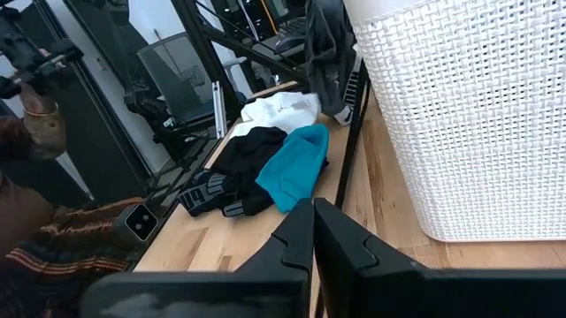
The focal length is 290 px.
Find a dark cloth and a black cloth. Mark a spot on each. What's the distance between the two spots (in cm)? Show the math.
Dark cloth: pixel (331, 39), depth ≈ 41.5 cm
Black cloth: pixel (225, 189), depth ≈ 39.3 cm
Gap in the image plane ≈ 26.2 cm
Depth gap = 41.5 - 39.3 = 2.2 cm
Straight-line distance = √(gap in the image plane² + depth gap²) = √(26.2² + 2.2²) = 26.3 cm
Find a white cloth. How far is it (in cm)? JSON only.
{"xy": [287, 110], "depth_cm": 54.8}
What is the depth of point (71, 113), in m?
2.134
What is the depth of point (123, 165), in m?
2.291
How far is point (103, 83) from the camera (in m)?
2.275
